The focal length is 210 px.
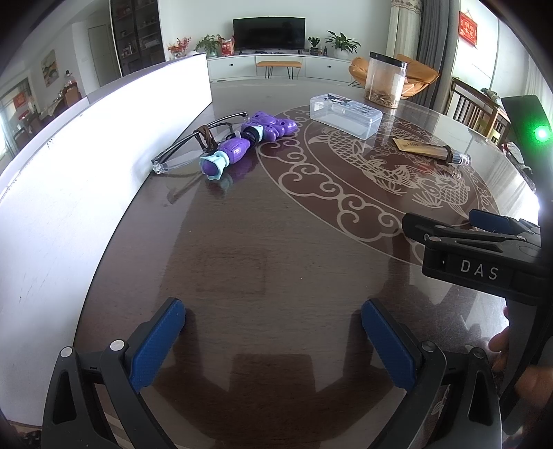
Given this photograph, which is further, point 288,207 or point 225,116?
point 225,116

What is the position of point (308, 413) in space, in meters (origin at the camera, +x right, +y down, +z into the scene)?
(0.019, 0.087, 0.080)

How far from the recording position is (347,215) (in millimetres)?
153

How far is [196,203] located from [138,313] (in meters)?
0.094

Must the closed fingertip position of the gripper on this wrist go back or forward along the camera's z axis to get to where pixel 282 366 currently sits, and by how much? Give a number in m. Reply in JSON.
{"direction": "back", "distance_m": 0.035}

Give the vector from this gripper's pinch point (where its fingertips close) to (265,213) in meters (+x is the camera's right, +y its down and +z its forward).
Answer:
(-0.004, -0.054, 0.024)

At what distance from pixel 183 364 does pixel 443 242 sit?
0.149 metres

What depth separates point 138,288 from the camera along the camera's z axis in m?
0.119

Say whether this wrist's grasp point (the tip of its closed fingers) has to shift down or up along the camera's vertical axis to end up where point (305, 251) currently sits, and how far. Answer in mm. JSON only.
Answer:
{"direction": "up", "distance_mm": 27}

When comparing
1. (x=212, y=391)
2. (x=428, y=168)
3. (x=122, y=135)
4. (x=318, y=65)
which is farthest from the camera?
(x=318, y=65)

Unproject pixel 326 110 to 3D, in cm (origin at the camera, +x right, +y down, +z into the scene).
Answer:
(7.1, -16.4, 23.0)

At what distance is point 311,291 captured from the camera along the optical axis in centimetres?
11.9

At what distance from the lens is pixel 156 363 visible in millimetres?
70

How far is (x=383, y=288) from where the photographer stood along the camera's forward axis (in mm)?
118

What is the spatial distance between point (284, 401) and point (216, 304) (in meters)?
0.066

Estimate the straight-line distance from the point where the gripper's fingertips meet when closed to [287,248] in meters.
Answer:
0.031

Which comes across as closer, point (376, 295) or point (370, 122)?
point (376, 295)

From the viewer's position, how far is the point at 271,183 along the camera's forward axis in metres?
0.174

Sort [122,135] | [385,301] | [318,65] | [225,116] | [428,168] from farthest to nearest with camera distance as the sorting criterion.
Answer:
[318,65] > [225,116] > [428,168] > [122,135] > [385,301]

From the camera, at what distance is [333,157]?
19.8 cm

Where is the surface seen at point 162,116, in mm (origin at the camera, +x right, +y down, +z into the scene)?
(-122, -137, 189)

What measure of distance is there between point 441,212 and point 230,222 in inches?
7.62

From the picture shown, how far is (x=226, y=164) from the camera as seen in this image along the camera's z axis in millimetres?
174

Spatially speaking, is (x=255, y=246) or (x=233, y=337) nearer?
(x=233, y=337)

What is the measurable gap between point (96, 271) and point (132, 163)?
10.1 cm

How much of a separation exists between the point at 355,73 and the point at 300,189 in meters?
1.973

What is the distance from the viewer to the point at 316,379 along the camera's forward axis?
91mm
